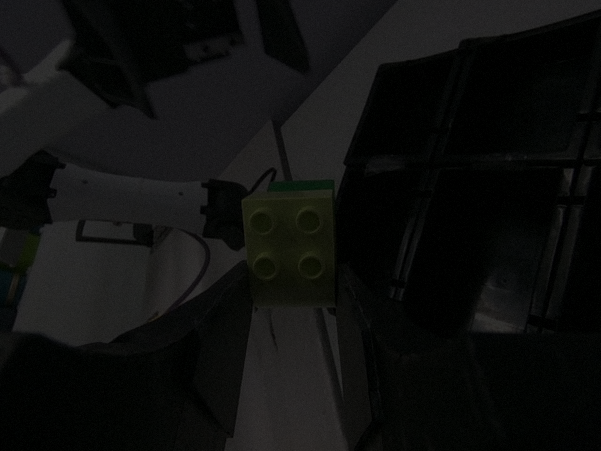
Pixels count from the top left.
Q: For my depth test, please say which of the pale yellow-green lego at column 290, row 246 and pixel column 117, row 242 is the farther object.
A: Pixel column 117, row 242.
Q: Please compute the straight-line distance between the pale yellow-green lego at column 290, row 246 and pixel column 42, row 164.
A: 468 mm.
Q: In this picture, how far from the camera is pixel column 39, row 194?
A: 449 mm.
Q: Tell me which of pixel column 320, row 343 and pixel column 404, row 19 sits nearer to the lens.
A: Pixel column 320, row 343.
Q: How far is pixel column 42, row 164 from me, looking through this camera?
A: 457 mm.
